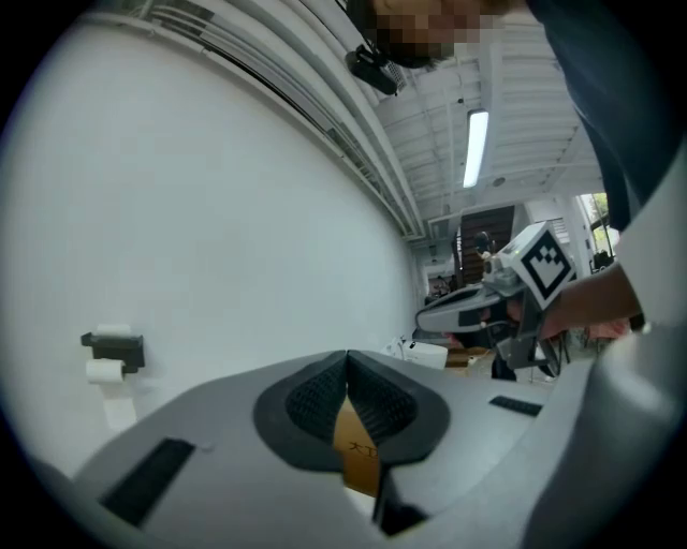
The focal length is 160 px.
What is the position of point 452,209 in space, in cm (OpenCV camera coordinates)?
(212.0, -121.3, 263.5)

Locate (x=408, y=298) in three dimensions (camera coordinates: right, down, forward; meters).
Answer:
(1.301, 0.503, 3.000)

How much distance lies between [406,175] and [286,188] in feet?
6.10

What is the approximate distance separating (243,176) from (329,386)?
0.84 m

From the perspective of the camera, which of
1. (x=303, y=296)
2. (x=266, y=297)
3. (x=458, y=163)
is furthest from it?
(x=458, y=163)

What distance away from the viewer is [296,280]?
31.69 inches

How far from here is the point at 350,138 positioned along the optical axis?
4.036 feet

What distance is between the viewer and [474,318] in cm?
16.4

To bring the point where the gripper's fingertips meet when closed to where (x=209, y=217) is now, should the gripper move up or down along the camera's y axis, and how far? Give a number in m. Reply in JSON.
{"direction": "up", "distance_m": 0.256}

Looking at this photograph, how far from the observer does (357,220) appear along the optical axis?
1.56 metres

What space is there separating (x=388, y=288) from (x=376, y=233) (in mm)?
721

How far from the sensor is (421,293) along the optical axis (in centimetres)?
405.5

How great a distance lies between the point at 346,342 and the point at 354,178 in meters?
1.67

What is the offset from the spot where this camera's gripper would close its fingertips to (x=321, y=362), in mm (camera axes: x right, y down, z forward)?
(-20, 1, -20)

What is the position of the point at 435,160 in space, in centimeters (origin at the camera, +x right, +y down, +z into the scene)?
(118.7, -143.1, 164.3)

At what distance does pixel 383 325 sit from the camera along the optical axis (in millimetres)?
1723

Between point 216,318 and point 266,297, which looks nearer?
point 216,318

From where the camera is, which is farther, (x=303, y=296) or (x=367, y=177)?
(x=367, y=177)

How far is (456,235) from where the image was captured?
3431mm

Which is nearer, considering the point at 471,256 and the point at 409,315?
the point at 409,315

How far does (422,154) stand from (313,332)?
2.22 meters

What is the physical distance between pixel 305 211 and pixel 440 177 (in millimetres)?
2175

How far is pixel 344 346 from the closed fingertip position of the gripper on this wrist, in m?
1.05

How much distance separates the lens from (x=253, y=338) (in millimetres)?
567

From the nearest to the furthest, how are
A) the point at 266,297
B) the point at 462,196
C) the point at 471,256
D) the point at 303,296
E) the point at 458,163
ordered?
1. the point at 266,297
2. the point at 303,296
3. the point at 458,163
4. the point at 462,196
5. the point at 471,256

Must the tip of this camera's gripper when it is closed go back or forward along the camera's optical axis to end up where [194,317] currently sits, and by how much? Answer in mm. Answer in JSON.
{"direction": "forward", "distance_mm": 294}

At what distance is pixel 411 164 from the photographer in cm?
174.8
